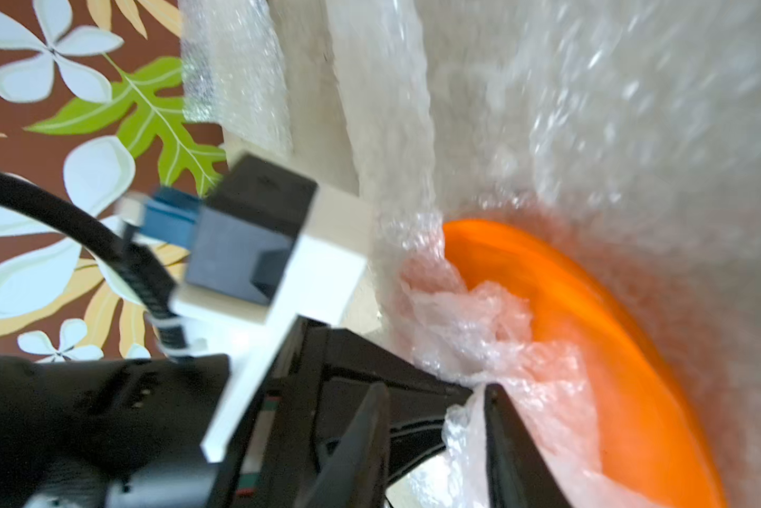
Exercise: find the lateral displacement from the fingertips to the orange plate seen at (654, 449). I need it in cm. Positive means right.
6.8
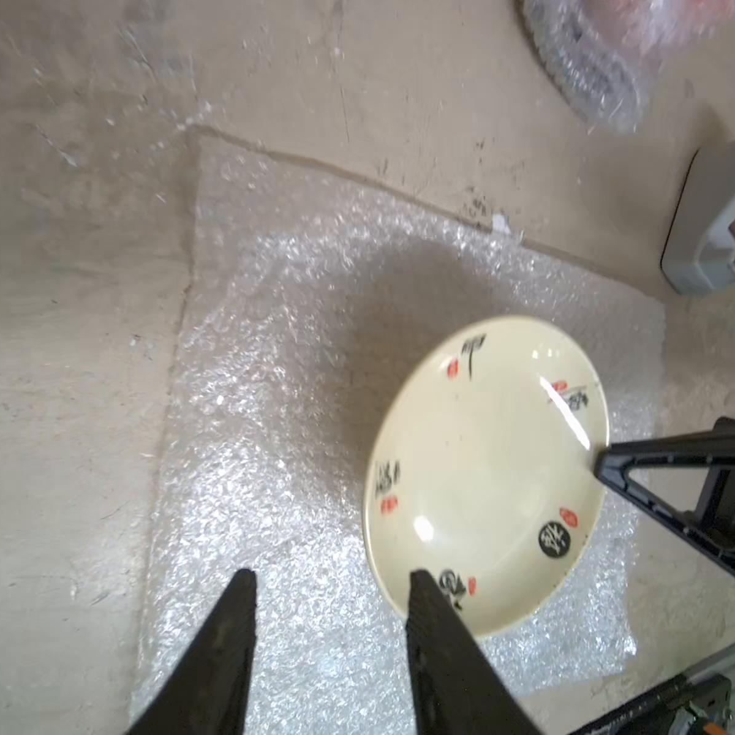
Exercise: find the lateral displacement from the fingertips to the cream dinner plate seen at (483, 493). I need it in cm. Positive means right.
8.5
